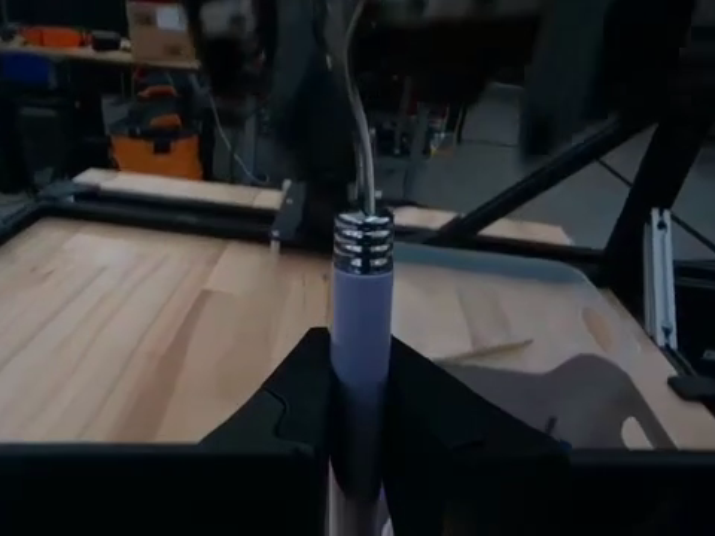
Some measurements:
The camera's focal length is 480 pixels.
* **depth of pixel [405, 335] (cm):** 48.0
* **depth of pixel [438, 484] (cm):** 6.5
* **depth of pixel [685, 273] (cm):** 64.1
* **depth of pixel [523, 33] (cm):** 14.9
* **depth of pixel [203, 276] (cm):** 52.2
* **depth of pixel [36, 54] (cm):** 242.7
